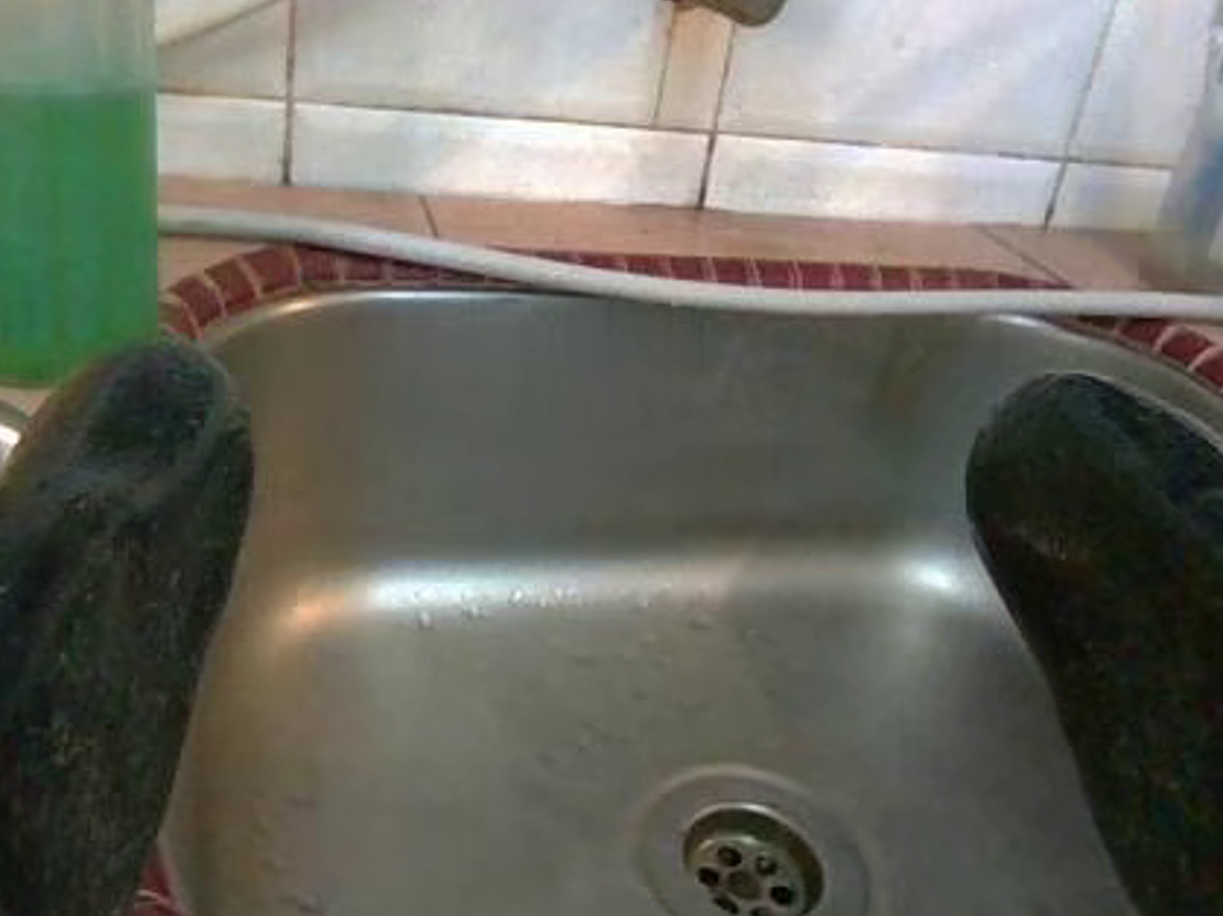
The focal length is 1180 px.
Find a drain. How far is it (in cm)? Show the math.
Position in the image: (748, 856)
Edges: (643, 866), (862, 866)
Size in the image = 862 - 643 = 219 px
Actual size: about 8.2 cm
Distance from the camera = focal length * actual size / size in the image = 1180 * 8.2 / 219 = 44.2 cm
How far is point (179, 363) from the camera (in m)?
0.093
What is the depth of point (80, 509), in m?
0.073
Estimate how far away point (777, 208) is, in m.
0.562
